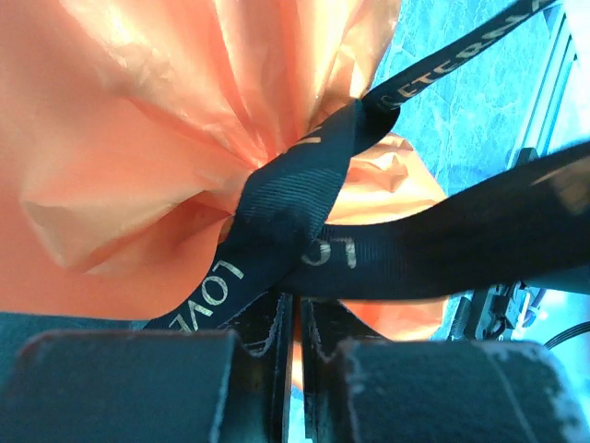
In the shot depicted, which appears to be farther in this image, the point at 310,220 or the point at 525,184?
the point at 310,220

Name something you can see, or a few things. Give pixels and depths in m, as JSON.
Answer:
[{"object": "knot", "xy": [277, 198], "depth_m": 0.091}]

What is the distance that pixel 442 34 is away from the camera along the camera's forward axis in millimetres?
251

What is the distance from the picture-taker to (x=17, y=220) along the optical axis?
0.074 meters

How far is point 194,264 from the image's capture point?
9.5 centimetres

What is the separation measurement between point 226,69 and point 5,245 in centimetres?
7.8

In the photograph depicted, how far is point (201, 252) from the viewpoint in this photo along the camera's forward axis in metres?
0.097

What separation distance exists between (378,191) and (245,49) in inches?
2.68

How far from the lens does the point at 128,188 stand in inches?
3.35

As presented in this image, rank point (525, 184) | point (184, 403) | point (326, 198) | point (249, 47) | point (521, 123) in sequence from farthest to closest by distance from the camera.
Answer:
point (521, 123), point (249, 47), point (326, 198), point (525, 184), point (184, 403)

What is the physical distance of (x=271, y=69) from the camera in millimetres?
116

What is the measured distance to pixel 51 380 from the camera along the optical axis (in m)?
0.031

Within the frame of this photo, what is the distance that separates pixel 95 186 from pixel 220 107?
0.052 meters

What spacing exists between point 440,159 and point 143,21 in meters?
0.209

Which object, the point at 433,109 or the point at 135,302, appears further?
the point at 433,109

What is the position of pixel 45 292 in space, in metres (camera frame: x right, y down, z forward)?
(-0.054, 0.015, 0.075)

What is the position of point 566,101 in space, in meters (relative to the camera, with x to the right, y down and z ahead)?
(0.323, -0.148, 0.433)

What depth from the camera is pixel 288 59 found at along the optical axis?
0.366 ft
